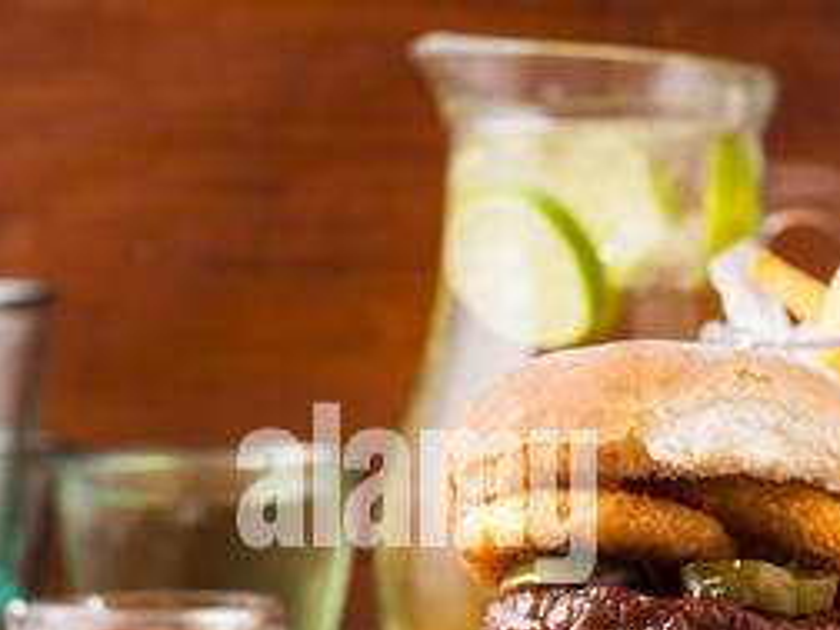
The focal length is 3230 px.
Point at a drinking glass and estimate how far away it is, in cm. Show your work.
Pixel: (208, 541)
Opposite edges: (55, 485), (348, 581)
Span in pixels = √((348 − 55)² + (581 − 485)²) = 308 px
Actual span ≈ 9.5 cm
Distance = focal length × actual span ÷ span in pixels = 3230 × 9.5 ÷ 308 = 99.6 cm
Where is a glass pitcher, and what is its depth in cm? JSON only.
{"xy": [571, 248], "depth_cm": 89.9}
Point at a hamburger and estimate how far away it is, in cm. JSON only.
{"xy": [678, 601], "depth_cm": 73.2}
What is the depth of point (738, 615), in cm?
73.1
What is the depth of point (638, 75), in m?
0.912
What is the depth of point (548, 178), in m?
0.911
